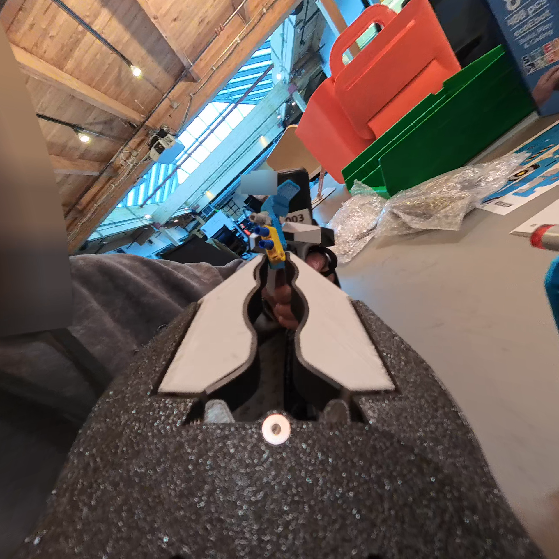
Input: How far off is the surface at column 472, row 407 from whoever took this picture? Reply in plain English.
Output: 5.7 in or so.
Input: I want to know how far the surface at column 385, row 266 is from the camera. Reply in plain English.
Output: Somewhere near 12.8 in.
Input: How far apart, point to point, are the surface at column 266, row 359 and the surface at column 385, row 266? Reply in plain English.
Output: They're about 8.1 in apart.
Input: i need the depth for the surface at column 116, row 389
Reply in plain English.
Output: About 2.5 in.
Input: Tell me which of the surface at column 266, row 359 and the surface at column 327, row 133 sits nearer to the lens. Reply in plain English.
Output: Should be the surface at column 266, row 359.
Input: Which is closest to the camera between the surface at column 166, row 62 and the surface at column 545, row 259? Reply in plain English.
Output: Closer: the surface at column 545, row 259
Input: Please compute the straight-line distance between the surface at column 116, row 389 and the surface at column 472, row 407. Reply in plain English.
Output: 7.4 in or so.
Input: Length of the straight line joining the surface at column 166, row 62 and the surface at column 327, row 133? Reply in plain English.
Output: About 182.8 in, straight-line.
